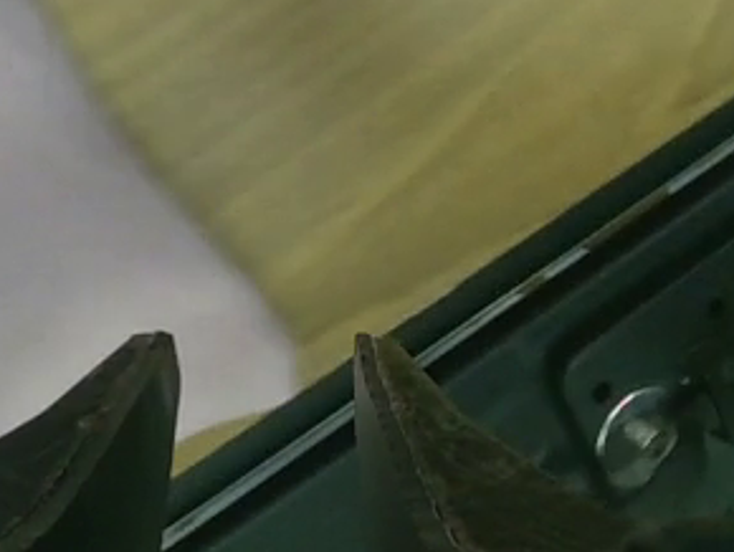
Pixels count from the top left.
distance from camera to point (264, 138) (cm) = 22
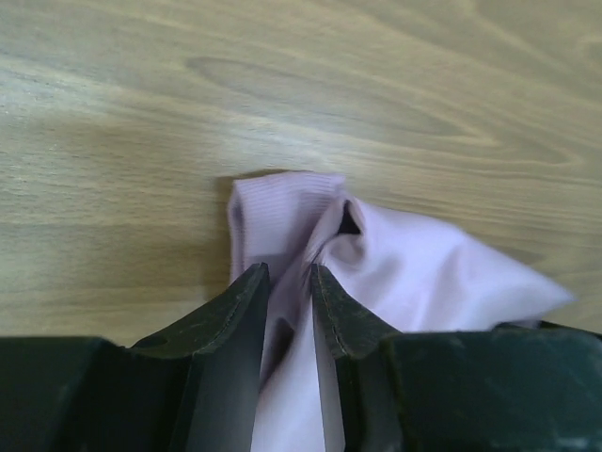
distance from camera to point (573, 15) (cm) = 23
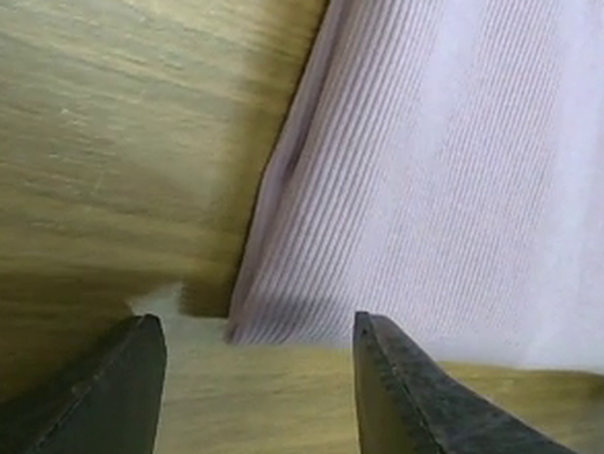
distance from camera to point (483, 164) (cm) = 20
